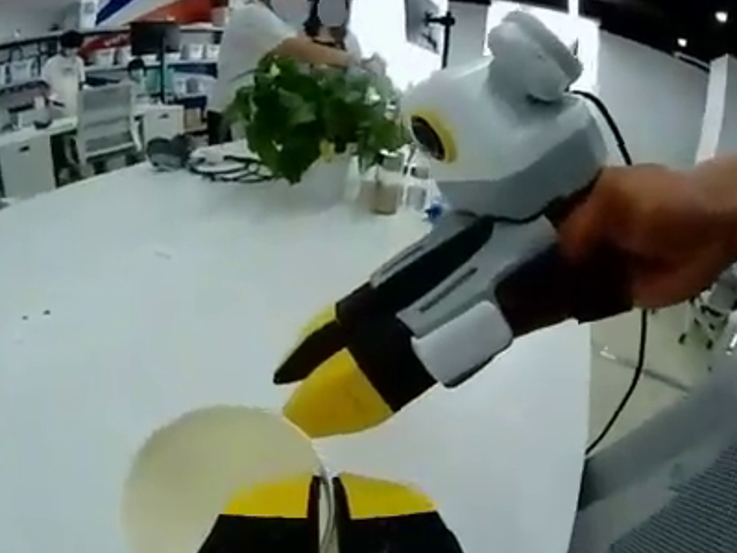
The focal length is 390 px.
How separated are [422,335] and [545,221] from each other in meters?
0.065

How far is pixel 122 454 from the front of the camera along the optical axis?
0.806ft

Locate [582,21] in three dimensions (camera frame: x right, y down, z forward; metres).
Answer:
(3.025, -3.429, 3.852)

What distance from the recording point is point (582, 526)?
0.880 feet

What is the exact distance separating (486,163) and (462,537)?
254 millimetres

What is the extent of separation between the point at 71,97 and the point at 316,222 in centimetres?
346.0

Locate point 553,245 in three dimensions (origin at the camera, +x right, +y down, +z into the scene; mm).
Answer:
(69, -12, 133)

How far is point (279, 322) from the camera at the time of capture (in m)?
0.436

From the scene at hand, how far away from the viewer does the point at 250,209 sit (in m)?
0.731

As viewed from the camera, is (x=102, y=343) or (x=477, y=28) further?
(x=477, y=28)

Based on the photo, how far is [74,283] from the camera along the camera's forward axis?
43.4cm

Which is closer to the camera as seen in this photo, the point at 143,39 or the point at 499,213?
the point at 499,213

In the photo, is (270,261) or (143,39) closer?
(270,261)

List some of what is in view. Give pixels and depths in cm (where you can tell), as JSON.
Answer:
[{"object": "white desk", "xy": [0, 330], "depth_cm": 32.0}, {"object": "paper cup", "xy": [217, 478]}]

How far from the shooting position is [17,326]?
334 mm

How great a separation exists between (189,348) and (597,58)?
5.759 metres

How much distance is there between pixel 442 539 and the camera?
0.222 feet

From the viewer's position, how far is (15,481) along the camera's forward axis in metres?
0.183
